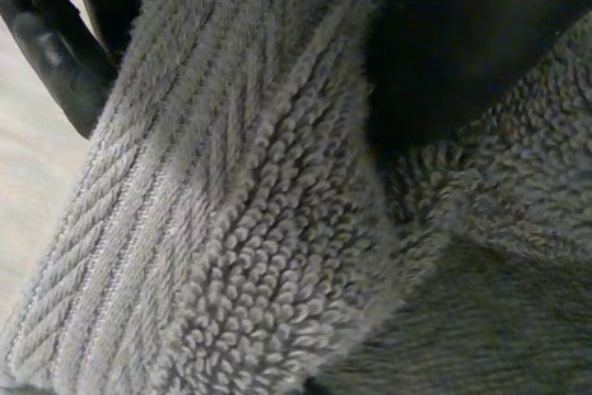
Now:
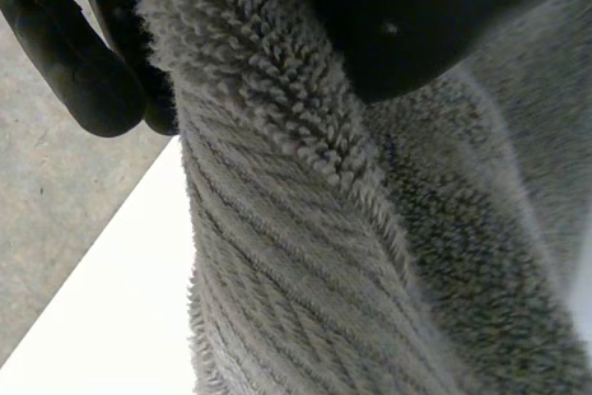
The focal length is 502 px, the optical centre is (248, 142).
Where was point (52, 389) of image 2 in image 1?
out of view
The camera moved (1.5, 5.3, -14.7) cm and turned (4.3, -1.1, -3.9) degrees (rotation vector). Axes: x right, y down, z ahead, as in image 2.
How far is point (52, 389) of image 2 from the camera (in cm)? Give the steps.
Match in image 1: out of view, so can't triangulate
Depth by eye: about 48.7 cm
